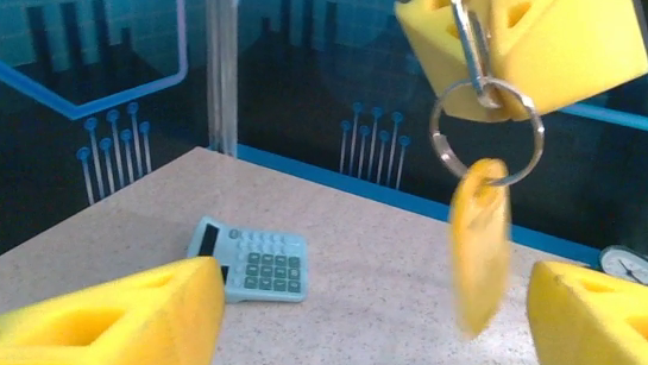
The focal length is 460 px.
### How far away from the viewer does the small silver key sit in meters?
0.083 m

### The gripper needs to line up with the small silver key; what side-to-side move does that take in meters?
Right by 0.017 m

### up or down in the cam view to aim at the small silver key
Up

